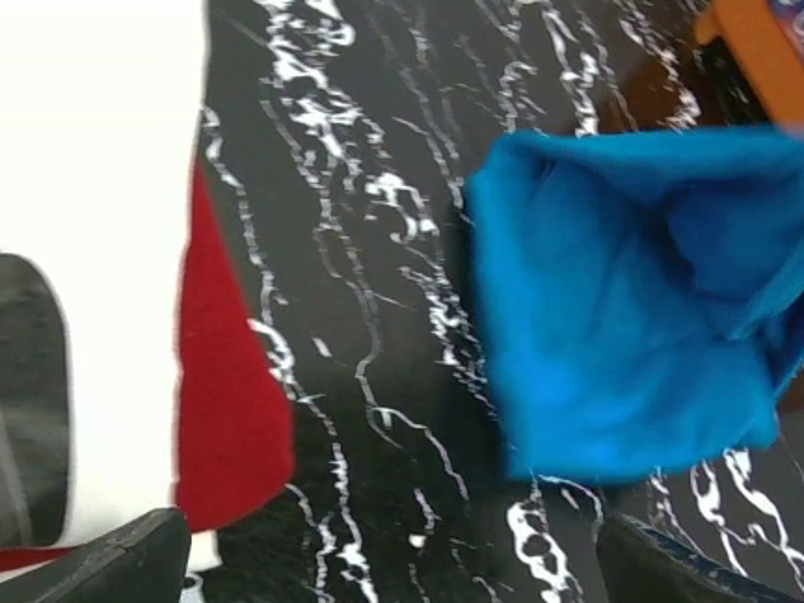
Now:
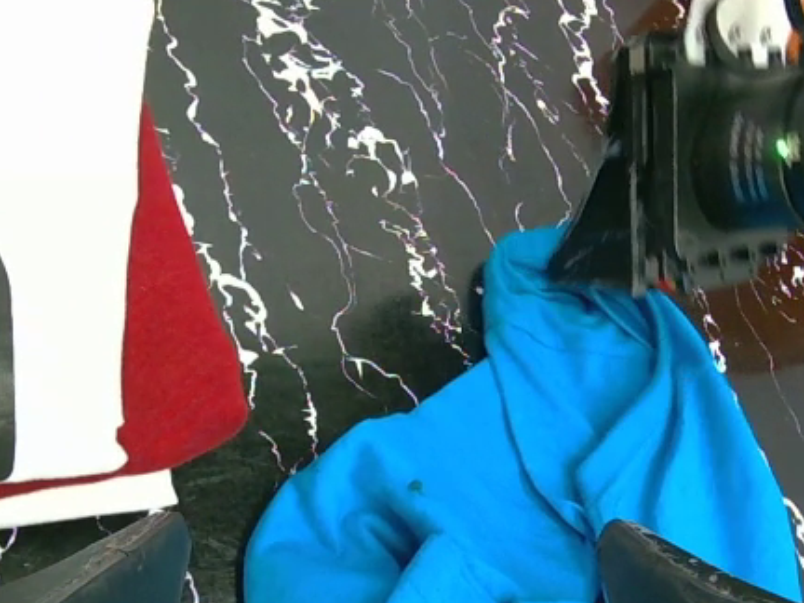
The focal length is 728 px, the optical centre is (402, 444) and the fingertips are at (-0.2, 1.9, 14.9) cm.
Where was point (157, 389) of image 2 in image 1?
[208, 442]
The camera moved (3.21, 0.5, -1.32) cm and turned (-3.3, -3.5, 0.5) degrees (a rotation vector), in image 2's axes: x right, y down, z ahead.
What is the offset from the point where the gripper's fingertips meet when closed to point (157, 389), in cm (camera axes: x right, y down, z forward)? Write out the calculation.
Same point in image 1: (208, 442)
Lens distortion: small
With the camera's turn undone = (208, 442) rotated by (3.3, 3.5, -0.5) degrees = (254, 402)
Shift in x = 254 - 157 = 97 px
Pixels from centre = 254 - 402 = -148 px
Depth = (focal length * move right - pixels from centre * move ahead) / shift = (728 * 3.21 - (-148) * (-1.32)) / 97 = (2336.88 - 195.36) / 97 = 2141.52 / 97 = 22.1 cm
Right of the camera = (x - centre x) * depth / focal length = (157 - 402) * 22.1 / 728 = -7.4 cm
Down from the camera = (y - centre y) * depth / focal length = (389 - 444) * 22.1 / 728 = -1.7 cm
Offset = (right, down, depth) - fingertips = (-7.4, -1.7, 22.1) - (-0.2, 1.9, 14.9) = (-7.2, -3.6, 7.2) cm
Between the fingers? no
